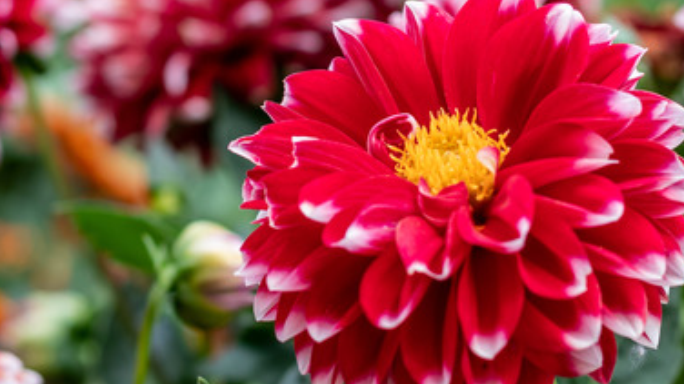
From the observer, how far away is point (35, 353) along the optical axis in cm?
54

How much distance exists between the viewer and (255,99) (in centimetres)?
52

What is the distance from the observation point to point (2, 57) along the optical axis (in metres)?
0.50

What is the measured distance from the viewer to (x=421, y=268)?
261 mm

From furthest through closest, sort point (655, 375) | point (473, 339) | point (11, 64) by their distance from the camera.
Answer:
point (11, 64)
point (655, 375)
point (473, 339)

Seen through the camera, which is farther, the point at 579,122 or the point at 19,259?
the point at 19,259

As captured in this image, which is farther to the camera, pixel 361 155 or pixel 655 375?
pixel 655 375

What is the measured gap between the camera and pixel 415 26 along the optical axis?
0.31 m

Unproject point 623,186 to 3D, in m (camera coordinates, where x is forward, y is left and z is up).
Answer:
(0.28, -0.06, 0.00)

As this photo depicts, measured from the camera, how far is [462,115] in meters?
0.31

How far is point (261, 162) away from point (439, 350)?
58 mm

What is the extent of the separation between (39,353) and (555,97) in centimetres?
32

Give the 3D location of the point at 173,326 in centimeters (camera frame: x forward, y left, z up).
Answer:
(52, 7, -6)

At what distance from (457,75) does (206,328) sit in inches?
6.0

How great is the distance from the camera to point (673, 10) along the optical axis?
549 millimetres

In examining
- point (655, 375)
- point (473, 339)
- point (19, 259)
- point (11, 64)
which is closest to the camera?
point (473, 339)

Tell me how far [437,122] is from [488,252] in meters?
0.04

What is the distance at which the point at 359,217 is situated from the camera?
271mm

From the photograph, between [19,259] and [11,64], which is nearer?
[11,64]

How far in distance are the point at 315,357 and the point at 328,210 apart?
39 millimetres

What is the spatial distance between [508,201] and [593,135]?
0.02 meters

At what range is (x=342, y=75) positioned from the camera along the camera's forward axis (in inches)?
12.2

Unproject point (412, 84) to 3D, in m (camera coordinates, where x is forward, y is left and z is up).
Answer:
(0.31, -0.02, 0.03)
